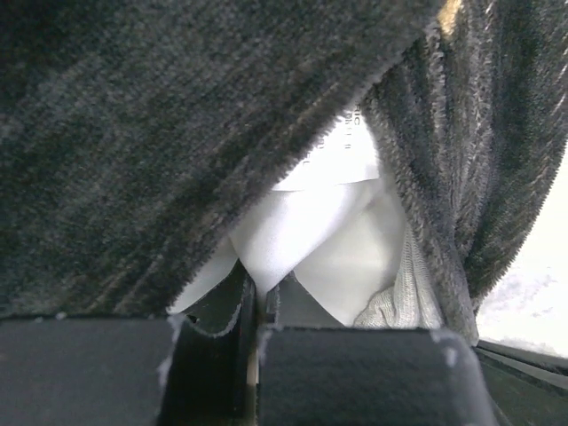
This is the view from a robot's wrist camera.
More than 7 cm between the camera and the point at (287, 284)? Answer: yep
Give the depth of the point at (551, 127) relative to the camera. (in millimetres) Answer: 128 mm
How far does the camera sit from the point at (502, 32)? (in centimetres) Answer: 12.0 cm
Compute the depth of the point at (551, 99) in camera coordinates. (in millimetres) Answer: 126 mm
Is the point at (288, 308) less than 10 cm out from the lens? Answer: yep
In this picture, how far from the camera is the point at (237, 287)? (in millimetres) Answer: 99 mm
